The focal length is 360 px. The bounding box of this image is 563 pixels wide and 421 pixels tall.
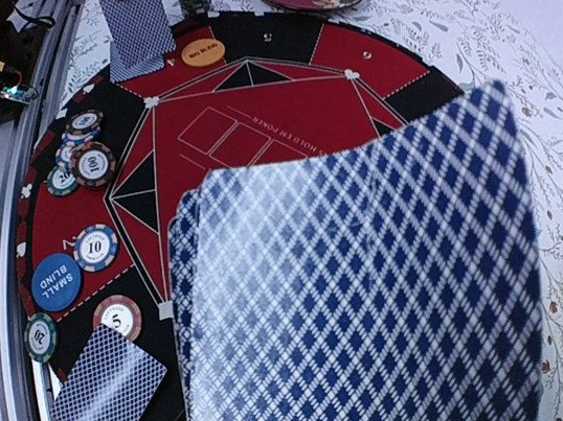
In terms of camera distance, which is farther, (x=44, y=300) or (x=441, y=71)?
(x=441, y=71)

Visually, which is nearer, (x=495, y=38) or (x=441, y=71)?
(x=441, y=71)

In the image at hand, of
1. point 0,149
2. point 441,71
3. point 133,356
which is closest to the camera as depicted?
point 133,356

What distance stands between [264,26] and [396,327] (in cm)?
41.7

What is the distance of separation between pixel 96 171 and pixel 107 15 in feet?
0.530

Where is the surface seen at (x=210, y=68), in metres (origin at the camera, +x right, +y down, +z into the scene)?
(-0.075, -0.150, 0.352)

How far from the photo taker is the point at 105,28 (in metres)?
0.397

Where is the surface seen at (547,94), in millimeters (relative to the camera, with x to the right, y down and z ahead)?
(365, -163, 377)

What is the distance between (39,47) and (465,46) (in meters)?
0.584

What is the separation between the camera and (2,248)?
254mm

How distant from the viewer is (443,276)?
0.048m

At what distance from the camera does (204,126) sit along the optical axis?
1.031 ft

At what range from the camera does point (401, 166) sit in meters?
0.054

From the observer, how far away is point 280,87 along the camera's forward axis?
0.340 meters

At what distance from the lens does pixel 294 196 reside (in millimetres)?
61

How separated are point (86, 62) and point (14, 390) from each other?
361 millimetres

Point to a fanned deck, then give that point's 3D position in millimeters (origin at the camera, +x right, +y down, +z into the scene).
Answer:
[363,303], at (13, 14, 53)

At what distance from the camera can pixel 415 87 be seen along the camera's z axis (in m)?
0.353
